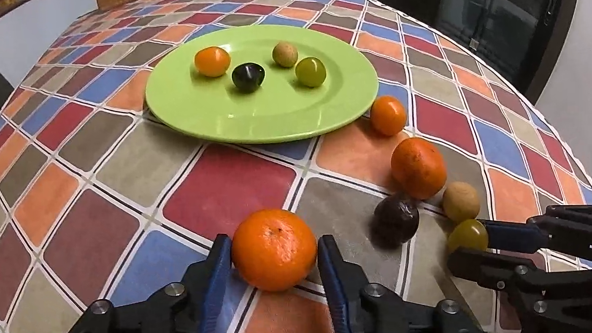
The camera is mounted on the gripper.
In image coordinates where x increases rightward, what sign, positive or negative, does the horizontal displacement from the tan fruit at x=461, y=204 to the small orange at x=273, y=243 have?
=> negative
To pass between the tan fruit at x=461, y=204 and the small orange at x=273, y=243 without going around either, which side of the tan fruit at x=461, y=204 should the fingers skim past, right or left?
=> left
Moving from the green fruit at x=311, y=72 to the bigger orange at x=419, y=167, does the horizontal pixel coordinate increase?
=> yes
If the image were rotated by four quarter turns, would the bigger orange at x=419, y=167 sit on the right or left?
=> right
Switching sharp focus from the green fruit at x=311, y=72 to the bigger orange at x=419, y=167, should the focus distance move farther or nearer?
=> nearer
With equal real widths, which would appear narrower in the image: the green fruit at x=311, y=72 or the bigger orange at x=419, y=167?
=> the green fruit
